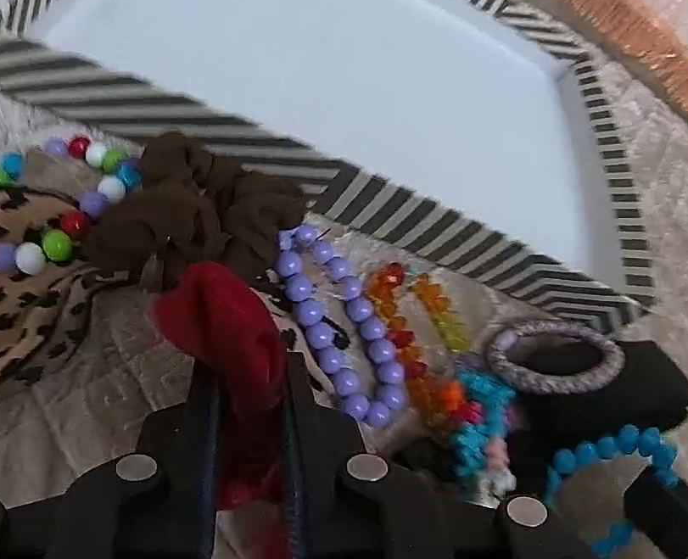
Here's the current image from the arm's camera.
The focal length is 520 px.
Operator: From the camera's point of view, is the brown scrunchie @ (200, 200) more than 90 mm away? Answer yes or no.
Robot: Yes
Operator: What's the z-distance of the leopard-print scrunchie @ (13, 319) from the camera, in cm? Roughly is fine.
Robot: 14 cm
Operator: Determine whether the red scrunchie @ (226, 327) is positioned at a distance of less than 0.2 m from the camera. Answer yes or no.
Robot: Yes
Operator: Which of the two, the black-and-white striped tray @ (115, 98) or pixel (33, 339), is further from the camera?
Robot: The black-and-white striped tray @ (115, 98)
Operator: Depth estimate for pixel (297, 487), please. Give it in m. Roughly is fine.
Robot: 0.08 m
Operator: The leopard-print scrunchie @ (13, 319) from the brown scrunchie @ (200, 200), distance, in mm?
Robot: 69 mm
